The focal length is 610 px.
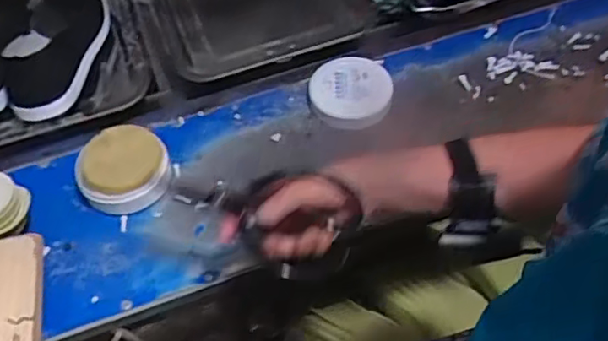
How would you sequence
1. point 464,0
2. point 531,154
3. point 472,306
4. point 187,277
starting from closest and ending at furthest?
point 531,154 < point 187,277 < point 464,0 < point 472,306

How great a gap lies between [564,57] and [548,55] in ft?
0.064

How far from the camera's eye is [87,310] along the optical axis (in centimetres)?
62.6

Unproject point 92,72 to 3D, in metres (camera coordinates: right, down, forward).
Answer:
(-0.268, -0.124, 0.778)

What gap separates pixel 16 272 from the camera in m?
0.607

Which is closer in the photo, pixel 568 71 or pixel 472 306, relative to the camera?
pixel 568 71

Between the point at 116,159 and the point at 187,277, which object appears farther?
the point at 116,159

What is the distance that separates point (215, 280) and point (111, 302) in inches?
4.26

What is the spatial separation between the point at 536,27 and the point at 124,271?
0.612m

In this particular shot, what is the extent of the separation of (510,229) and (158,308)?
1.166 feet

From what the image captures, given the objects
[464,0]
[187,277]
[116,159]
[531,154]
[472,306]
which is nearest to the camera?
[531,154]

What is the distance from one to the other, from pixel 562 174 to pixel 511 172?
0.039 meters

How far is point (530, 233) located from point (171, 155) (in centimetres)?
42.1

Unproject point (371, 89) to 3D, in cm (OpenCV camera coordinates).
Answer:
(8.5, -10.1, 76.7)

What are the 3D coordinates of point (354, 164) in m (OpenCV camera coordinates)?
(0.042, -0.005, 0.520)

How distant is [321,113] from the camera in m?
0.763

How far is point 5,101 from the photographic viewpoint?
740 mm

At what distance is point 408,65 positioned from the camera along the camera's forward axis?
0.812 m

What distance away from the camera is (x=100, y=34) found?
835mm

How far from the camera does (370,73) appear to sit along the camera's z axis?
0.783 metres

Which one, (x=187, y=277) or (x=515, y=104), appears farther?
(x=515, y=104)

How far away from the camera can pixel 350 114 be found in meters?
0.759

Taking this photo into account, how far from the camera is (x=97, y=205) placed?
709 mm
